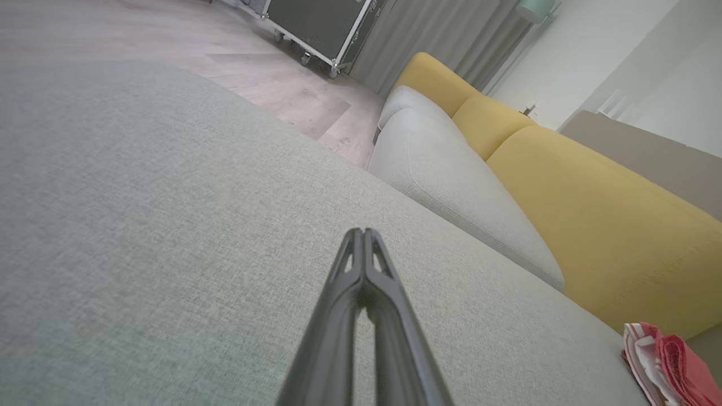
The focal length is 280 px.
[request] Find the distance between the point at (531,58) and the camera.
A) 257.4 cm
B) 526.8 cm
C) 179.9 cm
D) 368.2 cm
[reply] A)
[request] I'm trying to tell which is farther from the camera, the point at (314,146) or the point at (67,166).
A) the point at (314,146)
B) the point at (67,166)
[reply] A)
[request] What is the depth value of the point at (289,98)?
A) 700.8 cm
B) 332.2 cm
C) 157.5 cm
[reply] C)
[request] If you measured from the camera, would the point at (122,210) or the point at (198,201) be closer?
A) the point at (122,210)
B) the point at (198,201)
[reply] A)
